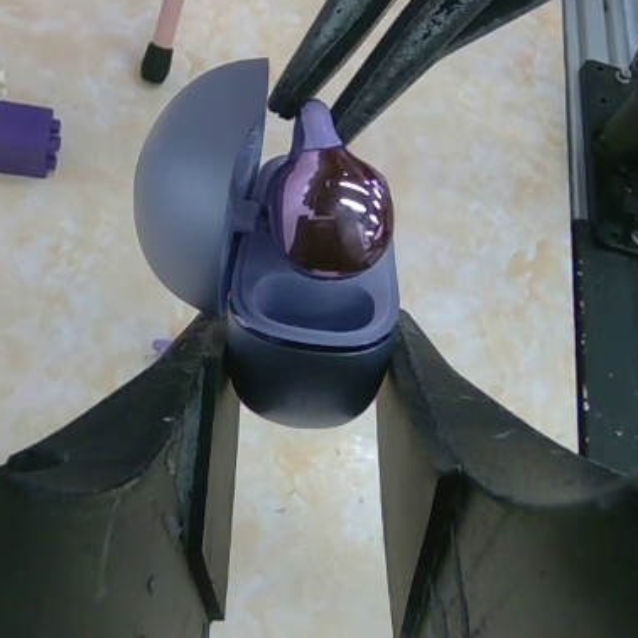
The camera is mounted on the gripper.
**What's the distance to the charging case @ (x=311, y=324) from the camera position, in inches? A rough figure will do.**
Its depth is about 4 inches.

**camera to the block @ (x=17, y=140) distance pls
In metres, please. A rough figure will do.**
Somewhere near 0.43 metres.

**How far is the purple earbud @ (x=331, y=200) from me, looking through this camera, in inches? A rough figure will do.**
That's 4 inches.

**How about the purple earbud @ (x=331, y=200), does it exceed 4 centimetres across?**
No

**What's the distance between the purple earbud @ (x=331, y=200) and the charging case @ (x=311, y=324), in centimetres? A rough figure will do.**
Roughly 2 centimetres in a straight line.

